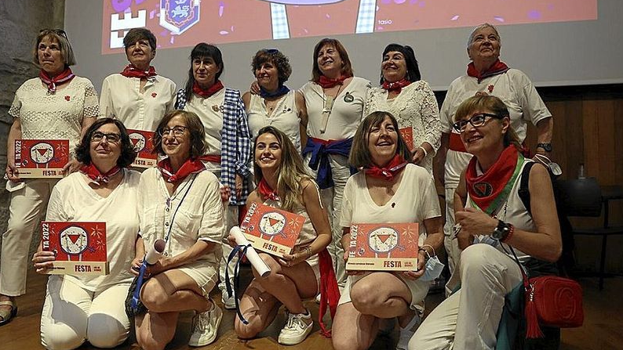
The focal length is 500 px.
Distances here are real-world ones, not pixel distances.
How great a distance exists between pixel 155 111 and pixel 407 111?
1496mm

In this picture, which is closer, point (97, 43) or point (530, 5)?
point (530, 5)

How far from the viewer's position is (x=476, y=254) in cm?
185

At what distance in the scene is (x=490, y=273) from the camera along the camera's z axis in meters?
1.82

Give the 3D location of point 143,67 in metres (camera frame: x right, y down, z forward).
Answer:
(-1.03, -0.66, 3.07)

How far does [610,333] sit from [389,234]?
4.68 feet

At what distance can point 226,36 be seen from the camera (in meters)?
4.53

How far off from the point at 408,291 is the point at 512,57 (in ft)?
8.64

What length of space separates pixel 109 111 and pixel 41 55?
18.8 inches

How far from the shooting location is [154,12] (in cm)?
466

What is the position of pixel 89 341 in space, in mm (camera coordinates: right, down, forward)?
(-1069, 804, 2374)

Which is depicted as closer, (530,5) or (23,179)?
(23,179)

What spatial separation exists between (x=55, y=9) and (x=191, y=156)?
3.79 meters

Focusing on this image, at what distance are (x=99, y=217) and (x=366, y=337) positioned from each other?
1.36 meters

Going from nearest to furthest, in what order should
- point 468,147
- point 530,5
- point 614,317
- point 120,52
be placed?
point 468,147 < point 614,317 < point 530,5 < point 120,52

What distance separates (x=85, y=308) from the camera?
2.30 meters

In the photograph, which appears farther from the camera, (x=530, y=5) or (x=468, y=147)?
(x=530, y=5)

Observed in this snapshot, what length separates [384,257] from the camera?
211 cm

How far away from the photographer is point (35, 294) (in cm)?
343

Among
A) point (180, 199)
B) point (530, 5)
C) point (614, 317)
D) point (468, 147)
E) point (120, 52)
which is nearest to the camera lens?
point (468, 147)

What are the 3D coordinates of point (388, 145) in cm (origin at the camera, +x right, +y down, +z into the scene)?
(36, -14, 234)

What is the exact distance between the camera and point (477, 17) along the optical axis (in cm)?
408

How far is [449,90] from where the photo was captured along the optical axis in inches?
122
